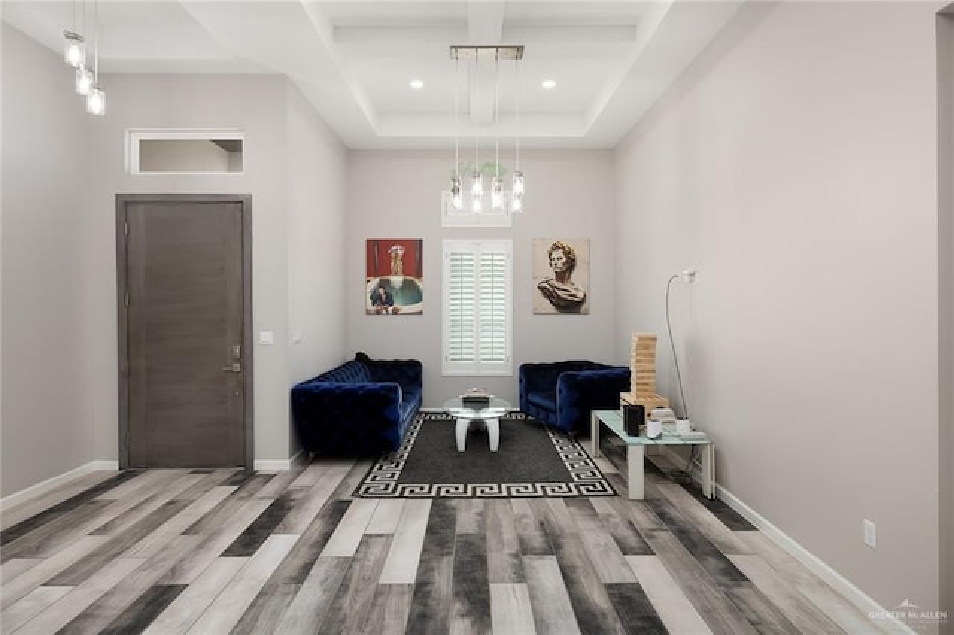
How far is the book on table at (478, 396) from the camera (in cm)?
543.0
